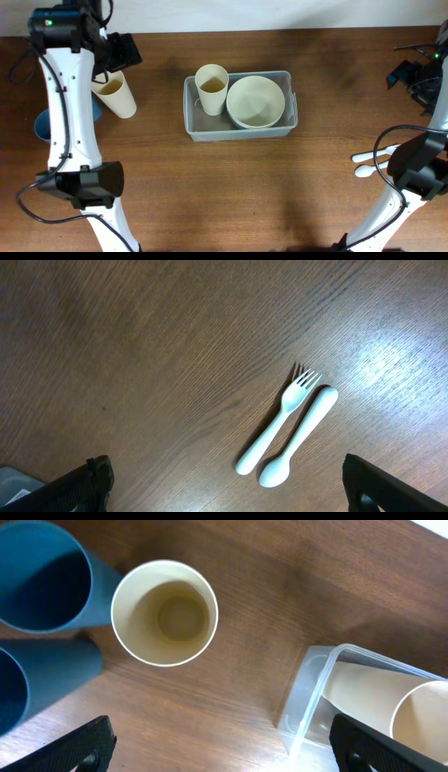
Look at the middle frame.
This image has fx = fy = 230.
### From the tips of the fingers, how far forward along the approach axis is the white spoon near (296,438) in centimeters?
About 15.4cm

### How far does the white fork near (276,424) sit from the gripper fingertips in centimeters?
About 18.3cm

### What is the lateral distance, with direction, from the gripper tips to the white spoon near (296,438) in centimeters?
9.1cm to the right

